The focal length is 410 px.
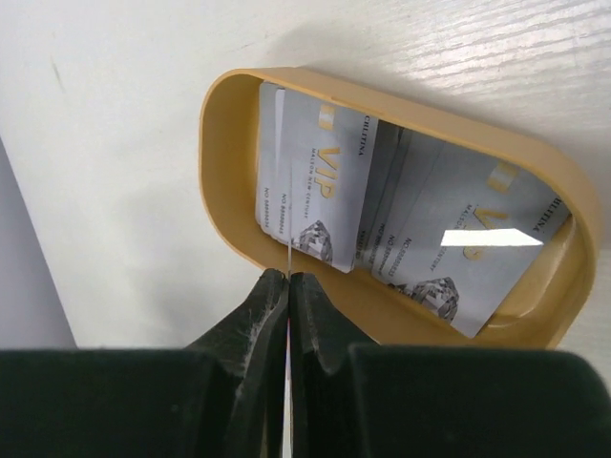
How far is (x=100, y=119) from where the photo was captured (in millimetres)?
368

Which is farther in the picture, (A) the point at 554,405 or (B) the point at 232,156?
(B) the point at 232,156

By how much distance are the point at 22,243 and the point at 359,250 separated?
66.7cm

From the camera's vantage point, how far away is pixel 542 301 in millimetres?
173

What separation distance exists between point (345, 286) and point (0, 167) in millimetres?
676

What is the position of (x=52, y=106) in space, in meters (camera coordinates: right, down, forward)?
(-0.266, -0.129, 0.424)

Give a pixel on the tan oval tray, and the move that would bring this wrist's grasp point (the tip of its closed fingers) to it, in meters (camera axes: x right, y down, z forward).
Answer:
[221,172], offset (-0.044, -0.051, 0.090)

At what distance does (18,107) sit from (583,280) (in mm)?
584

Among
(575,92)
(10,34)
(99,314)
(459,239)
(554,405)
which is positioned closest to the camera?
(554,405)

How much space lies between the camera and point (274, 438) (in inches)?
2.74

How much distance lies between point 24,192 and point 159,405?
66.2 centimetres

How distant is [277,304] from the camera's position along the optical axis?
10.5cm

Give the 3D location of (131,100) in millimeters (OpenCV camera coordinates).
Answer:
(-140, -103, 326)

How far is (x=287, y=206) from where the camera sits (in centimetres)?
22.3

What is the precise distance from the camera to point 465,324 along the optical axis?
19.4 centimetres

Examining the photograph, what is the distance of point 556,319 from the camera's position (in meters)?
0.155

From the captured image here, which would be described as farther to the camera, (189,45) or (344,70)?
(189,45)

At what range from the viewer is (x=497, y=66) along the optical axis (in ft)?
0.526
